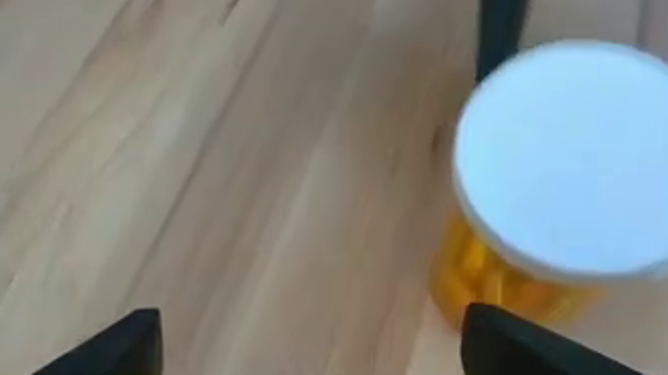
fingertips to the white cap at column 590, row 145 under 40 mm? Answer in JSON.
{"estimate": false}
